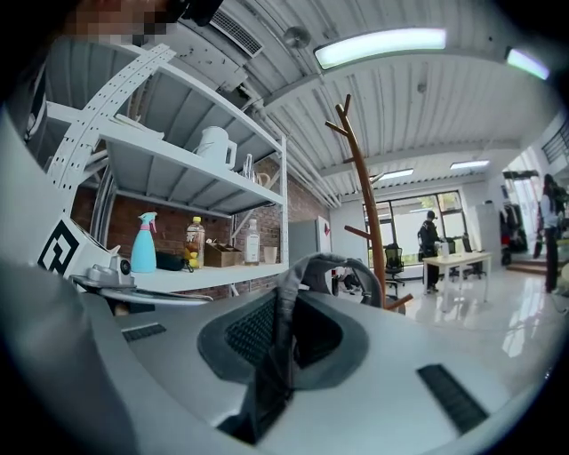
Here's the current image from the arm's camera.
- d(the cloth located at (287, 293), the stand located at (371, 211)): 14.8 inches.
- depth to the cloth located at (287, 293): 3.7 inches.
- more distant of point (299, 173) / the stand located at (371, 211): Point (299, 173).
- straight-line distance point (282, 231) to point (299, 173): 75.5 inches.
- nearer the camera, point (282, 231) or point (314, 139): Point (282, 231).
